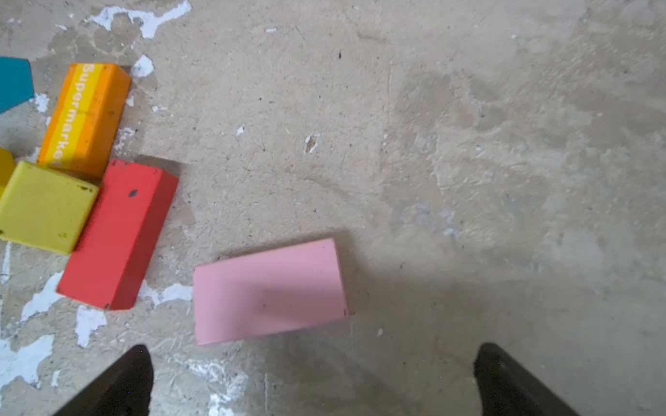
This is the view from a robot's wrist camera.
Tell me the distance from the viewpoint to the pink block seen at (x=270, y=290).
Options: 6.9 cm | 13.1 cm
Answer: 13.1 cm
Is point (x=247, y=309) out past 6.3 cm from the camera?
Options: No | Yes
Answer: Yes
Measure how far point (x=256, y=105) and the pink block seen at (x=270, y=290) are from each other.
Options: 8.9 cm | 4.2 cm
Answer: 8.9 cm
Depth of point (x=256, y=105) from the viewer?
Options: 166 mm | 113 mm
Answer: 166 mm
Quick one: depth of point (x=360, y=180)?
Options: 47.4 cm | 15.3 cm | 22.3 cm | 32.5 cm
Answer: 15.3 cm
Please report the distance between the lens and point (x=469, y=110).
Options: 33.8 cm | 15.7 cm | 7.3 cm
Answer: 15.7 cm
